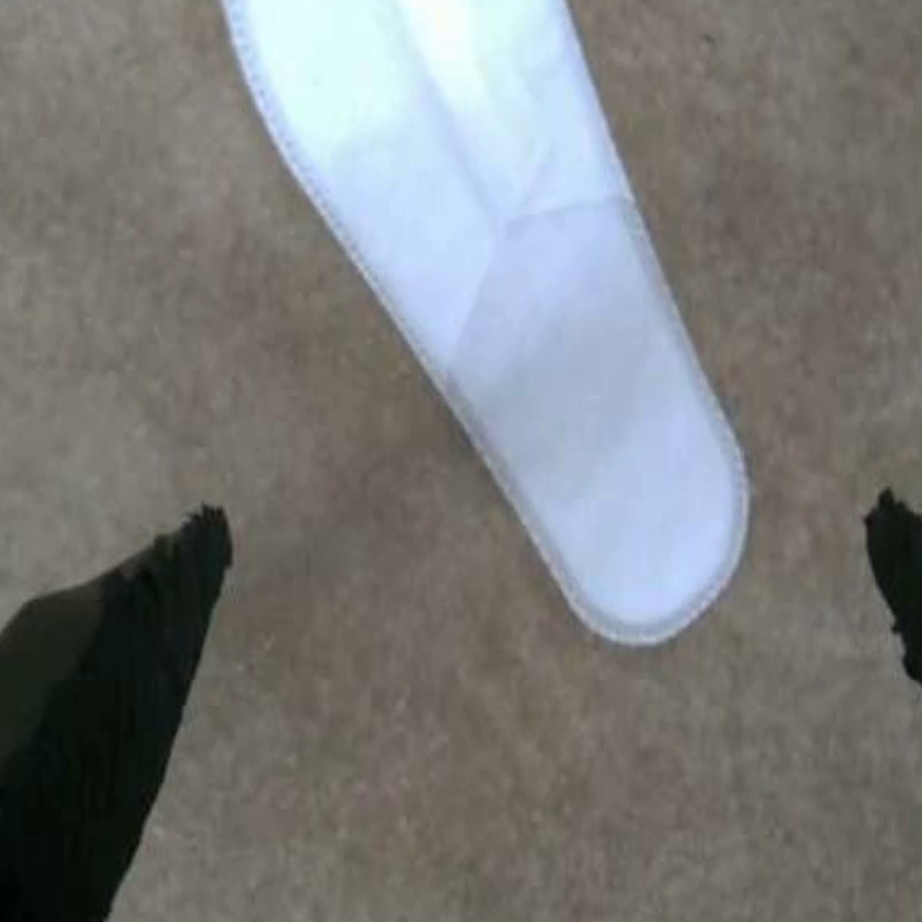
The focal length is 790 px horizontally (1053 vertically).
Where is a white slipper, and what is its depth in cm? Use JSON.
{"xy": [420, 83], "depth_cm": 28.9}
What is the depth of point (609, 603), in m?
0.33
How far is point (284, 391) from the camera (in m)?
0.31
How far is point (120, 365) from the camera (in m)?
0.30
